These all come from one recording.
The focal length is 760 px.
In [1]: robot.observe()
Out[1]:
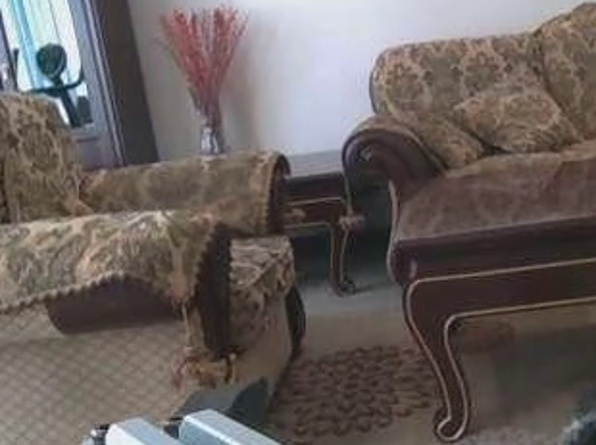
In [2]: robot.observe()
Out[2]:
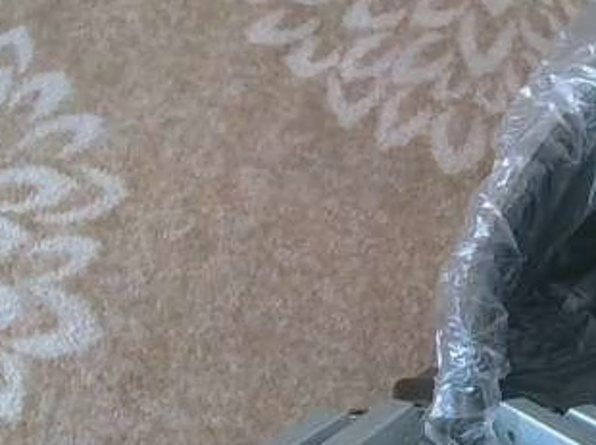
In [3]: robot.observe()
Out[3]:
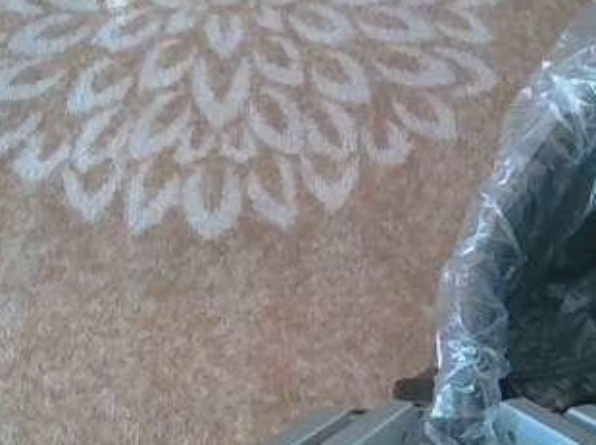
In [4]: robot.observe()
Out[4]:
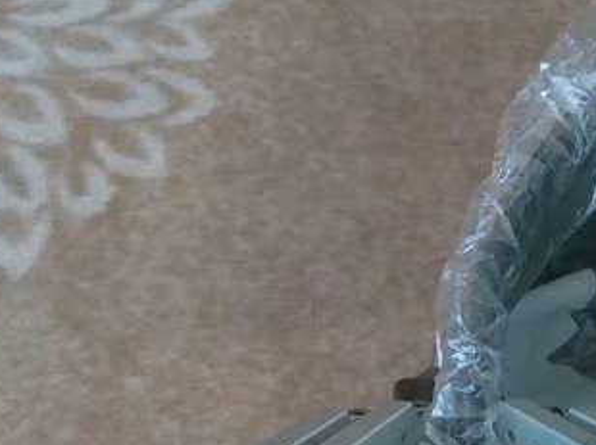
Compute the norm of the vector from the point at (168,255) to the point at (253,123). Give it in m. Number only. 0.11
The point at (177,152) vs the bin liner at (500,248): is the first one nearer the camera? No
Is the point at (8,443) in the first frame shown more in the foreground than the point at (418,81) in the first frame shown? Yes
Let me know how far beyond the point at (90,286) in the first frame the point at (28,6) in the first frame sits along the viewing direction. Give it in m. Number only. 2.05
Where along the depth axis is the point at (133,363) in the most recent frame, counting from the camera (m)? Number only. 0.46
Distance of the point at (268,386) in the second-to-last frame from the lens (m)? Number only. 0.47
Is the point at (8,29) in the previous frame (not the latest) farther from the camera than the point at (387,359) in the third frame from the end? Yes
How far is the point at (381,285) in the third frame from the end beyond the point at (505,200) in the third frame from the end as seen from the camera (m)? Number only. 0.33
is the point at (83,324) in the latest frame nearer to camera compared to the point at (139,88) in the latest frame Yes
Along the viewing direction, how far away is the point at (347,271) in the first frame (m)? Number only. 3.35
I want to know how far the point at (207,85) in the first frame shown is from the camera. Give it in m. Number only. 3.59
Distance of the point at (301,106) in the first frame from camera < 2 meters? No
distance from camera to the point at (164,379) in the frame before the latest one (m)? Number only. 0.48
